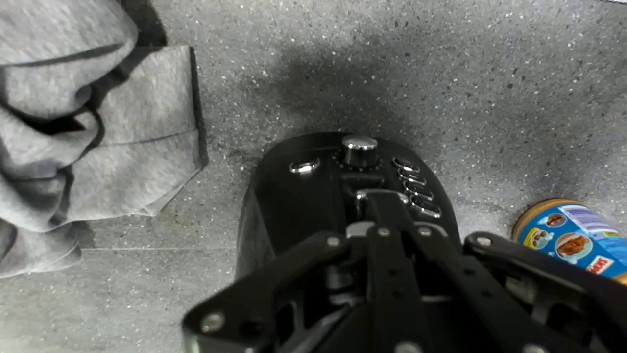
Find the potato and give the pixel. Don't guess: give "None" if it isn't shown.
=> None
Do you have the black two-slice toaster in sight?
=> yes
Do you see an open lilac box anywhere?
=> no
